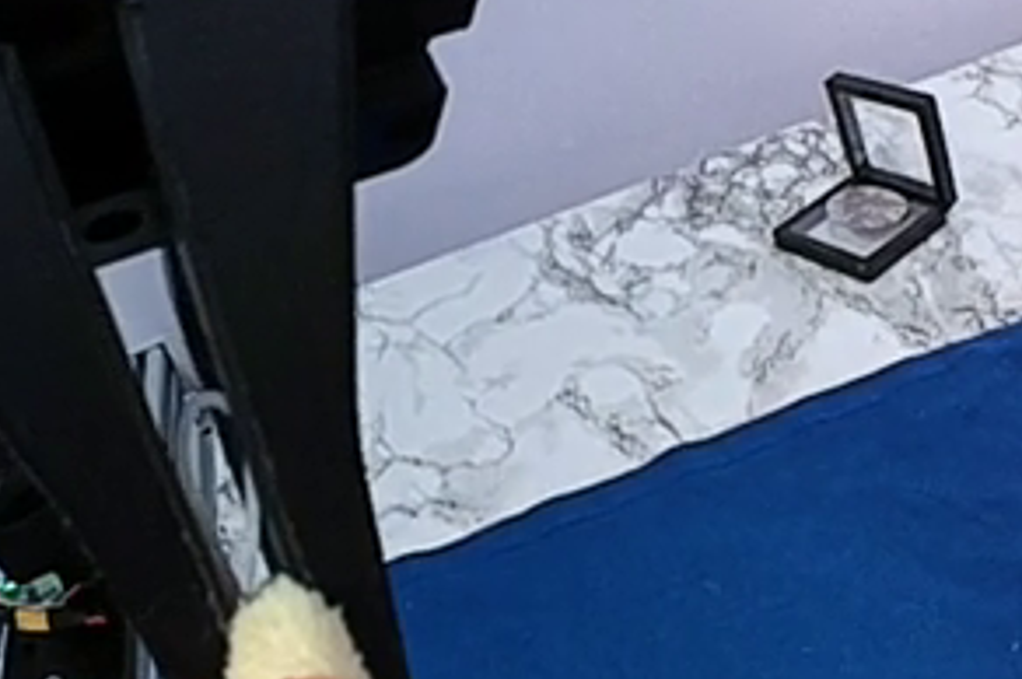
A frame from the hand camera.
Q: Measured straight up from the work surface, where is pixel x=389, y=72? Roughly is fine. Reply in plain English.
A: Measured up from the work surface, pixel x=389, y=72 is at 31 cm.
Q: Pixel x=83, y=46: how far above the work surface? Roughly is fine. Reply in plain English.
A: Pixel x=83, y=46 is 33 cm above the work surface.
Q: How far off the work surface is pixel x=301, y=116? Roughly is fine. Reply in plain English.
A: Measured up from the work surface, pixel x=301, y=116 is at 33 cm.
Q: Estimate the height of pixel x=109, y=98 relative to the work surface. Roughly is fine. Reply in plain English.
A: Relative to the work surface, the height of pixel x=109, y=98 is 33 cm.
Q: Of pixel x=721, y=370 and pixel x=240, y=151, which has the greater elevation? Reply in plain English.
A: The one that's higher is pixel x=240, y=151.
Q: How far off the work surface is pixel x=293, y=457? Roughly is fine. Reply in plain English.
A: Measured up from the work surface, pixel x=293, y=457 is at 30 cm.
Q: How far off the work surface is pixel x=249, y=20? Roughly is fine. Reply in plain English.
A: Relative to the work surface, the height of pixel x=249, y=20 is 33 cm.
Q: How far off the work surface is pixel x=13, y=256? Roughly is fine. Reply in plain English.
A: Relative to the work surface, the height of pixel x=13, y=256 is 33 cm.
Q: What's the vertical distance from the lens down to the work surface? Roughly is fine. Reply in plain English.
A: The lens's height over the work surface is 36 cm.
